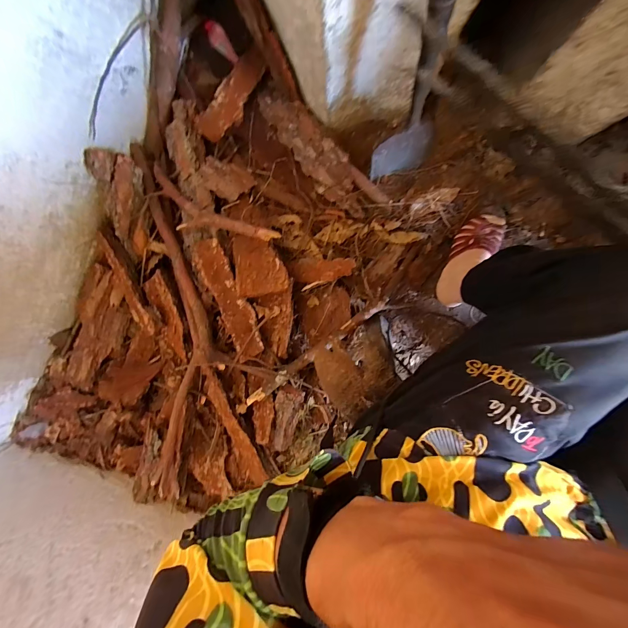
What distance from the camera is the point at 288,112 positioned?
2.074 feet

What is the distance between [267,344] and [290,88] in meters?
0.53

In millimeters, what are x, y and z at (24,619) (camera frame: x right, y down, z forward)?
(-441, 464, 461)

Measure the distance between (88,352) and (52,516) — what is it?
0.33 m

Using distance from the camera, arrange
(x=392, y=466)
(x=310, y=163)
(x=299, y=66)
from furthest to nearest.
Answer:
(x=310, y=163) > (x=299, y=66) > (x=392, y=466)

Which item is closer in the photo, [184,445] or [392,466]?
[392,466]

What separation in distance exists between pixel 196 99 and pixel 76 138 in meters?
0.24

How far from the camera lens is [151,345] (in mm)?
711

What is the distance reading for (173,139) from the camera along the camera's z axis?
62.3 centimetres

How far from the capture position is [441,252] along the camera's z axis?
0.67 metres

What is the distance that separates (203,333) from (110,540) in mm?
458

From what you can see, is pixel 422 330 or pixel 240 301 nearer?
pixel 240 301

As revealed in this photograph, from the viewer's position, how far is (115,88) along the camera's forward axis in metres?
0.56

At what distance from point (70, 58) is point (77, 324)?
520 mm

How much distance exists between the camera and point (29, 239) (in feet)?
1.77

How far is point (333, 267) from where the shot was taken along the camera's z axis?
2.012 ft

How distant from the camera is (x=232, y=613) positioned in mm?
159

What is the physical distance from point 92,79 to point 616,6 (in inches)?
29.77

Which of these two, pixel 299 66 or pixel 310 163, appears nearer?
pixel 299 66

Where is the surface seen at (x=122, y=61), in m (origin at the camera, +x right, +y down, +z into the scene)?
(-0.345, -0.454, 0.545)

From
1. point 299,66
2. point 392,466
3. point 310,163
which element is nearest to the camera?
point 392,466

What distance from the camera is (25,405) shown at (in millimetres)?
697

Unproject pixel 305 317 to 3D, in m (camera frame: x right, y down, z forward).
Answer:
(-0.018, 0.007, 0.666)
